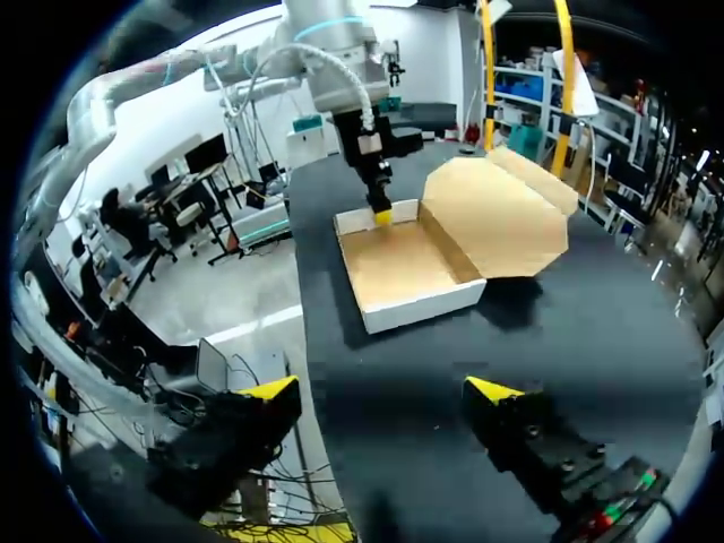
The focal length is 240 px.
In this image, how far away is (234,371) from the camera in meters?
0.931

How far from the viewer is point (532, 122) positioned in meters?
1.846

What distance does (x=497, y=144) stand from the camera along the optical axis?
8.512 feet

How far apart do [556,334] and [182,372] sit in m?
1.174

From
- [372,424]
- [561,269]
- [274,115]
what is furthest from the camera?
[274,115]

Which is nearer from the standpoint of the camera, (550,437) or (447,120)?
(550,437)

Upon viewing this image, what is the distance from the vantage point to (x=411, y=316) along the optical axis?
0.851ft

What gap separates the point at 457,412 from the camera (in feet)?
0.650

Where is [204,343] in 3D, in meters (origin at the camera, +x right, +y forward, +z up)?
(-0.764, 0.816, -0.233)

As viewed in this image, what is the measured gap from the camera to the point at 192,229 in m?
2.268

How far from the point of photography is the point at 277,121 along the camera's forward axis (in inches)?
85.10

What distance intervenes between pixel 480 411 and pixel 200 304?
6.164ft

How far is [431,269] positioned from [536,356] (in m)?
0.182

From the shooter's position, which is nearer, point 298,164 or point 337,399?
point 337,399

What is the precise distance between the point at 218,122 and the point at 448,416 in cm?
336.5

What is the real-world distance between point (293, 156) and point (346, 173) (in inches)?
96.47

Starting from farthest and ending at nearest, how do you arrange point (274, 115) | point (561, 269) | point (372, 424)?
1. point (274, 115)
2. point (561, 269)
3. point (372, 424)

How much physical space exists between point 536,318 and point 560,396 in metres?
0.107

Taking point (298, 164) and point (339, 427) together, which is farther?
point (298, 164)

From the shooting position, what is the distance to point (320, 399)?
0.219 meters

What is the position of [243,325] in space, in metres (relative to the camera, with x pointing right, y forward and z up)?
(-0.797, 1.234, -0.208)

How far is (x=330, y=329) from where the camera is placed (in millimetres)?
276

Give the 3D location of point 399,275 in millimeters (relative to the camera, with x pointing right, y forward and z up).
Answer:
(29, 319, 20)
